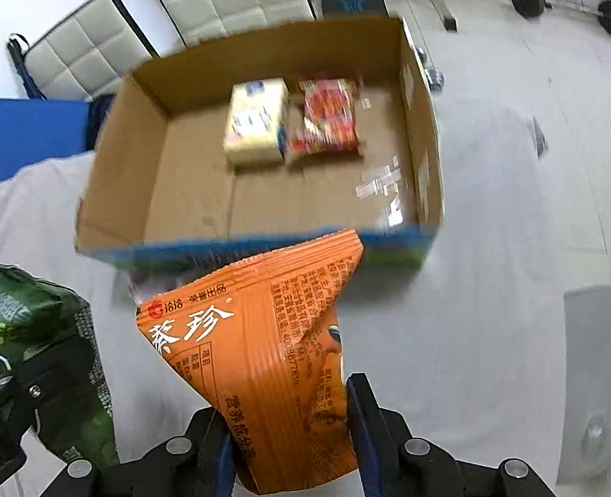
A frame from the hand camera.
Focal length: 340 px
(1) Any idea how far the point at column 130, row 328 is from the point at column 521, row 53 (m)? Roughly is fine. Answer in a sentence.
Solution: They're about 1.87m apart.
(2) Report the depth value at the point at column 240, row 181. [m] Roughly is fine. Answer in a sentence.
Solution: The point at column 240, row 181 sits about 0.37m away.
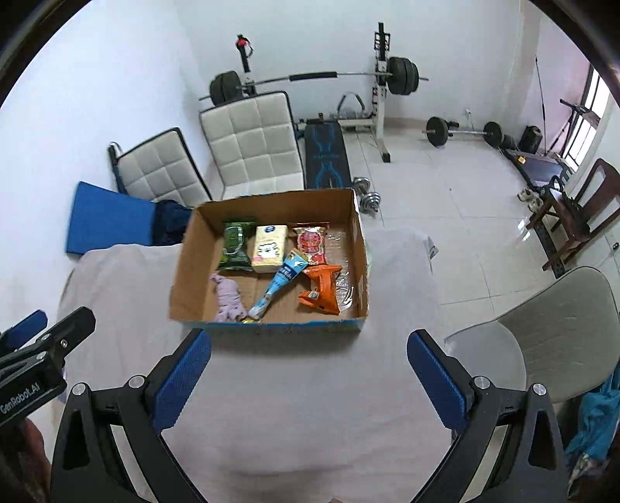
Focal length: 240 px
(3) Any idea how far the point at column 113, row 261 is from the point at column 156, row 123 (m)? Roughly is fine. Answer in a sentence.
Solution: They're about 1.00m apart.
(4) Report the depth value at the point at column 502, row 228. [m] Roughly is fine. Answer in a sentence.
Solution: The point at column 502, row 228 sits about 1.27m away.
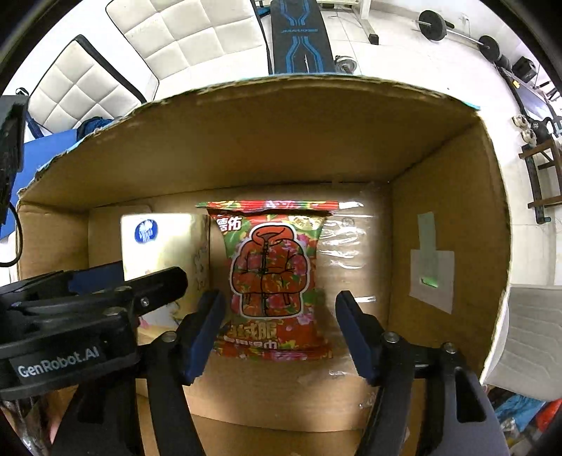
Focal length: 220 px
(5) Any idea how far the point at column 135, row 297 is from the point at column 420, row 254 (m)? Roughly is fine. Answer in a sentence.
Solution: They're about 0.15m apart.
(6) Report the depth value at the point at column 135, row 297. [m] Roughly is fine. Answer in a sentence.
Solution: The point at column 135, row 297 sits about 0.08m away.
